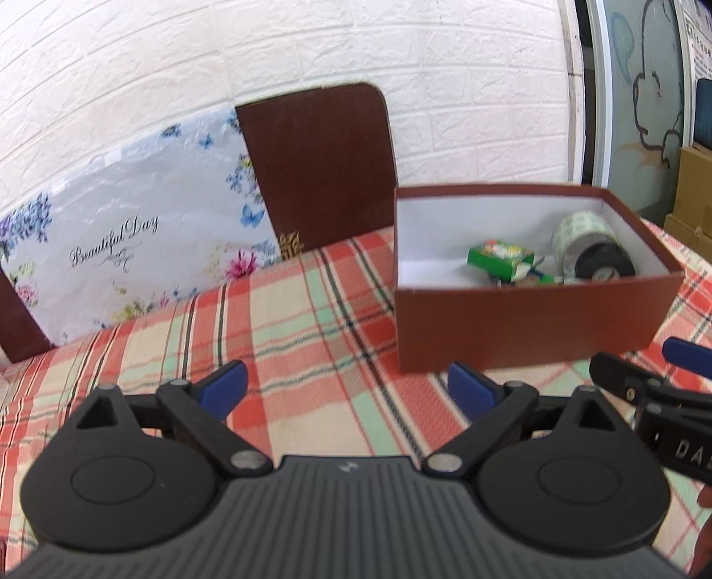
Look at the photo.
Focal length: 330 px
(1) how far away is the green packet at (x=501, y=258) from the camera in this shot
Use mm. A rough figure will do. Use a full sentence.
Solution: Measured from the camera, the green packet at (x=501, y=258) is 323 millimeters away.
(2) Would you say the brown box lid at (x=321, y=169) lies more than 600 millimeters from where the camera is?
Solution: No
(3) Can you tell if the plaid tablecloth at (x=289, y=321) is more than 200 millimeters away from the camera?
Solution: Yes
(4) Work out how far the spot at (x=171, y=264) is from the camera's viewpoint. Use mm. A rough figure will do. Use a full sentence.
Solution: In camera coordinates, the spot at (x=171, y=264) has a depth of 430 millimeters.
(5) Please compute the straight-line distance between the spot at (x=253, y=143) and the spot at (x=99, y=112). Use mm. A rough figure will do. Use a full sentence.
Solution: Taking depth into account, the spot at (x=253, y=143) and the spot at (x=99, y=112) are 233 millimeters apart.
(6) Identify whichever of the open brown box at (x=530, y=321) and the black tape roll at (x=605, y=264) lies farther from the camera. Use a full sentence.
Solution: Of the open brown box at (x=530, y=321) and the black tape roll at (x=605, y=264), the more remote from the camera is the black tape roll.
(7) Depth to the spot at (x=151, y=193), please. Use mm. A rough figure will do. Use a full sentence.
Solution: The picture puts the spot at (x=151, y=193) at a depth of 375 millimeters.
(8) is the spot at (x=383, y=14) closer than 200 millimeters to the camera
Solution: No
